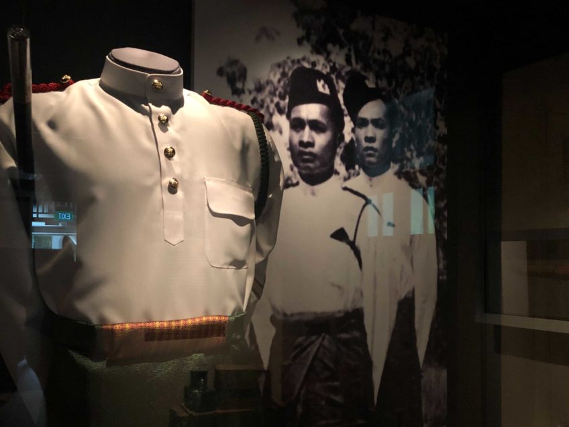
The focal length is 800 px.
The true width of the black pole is 3cm.
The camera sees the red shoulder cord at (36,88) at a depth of 138cm.
